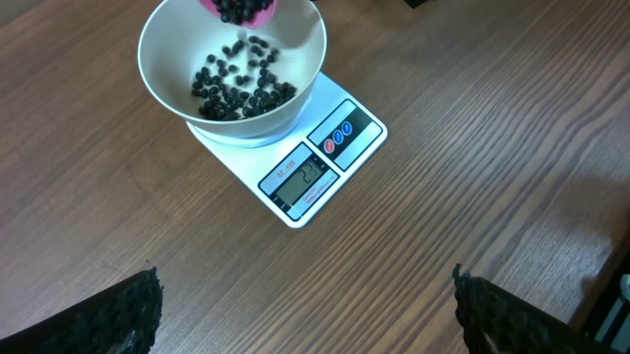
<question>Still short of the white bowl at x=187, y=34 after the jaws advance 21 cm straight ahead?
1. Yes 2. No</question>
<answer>1</answer>
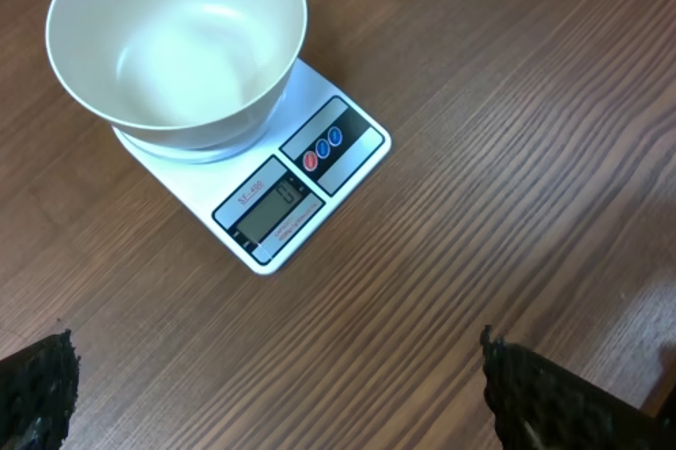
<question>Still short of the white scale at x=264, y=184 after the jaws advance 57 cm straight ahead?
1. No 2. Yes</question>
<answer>1</answer>
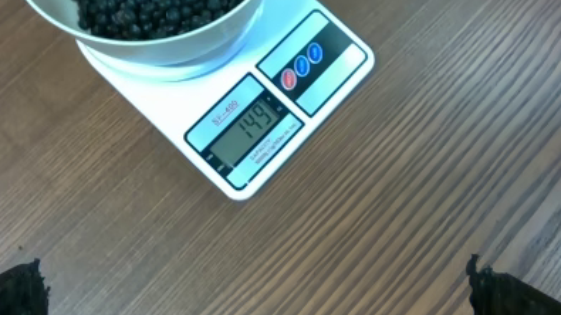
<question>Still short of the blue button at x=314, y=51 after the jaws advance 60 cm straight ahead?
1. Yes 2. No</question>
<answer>2</answer>
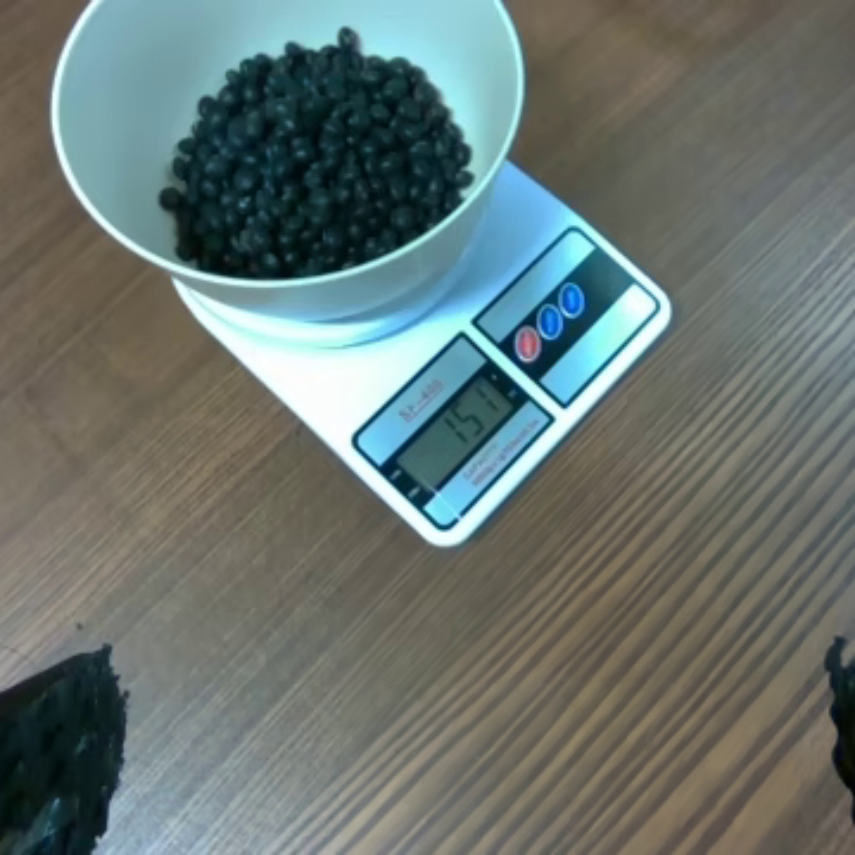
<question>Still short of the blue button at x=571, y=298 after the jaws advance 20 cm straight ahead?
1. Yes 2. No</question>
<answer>1</answer>
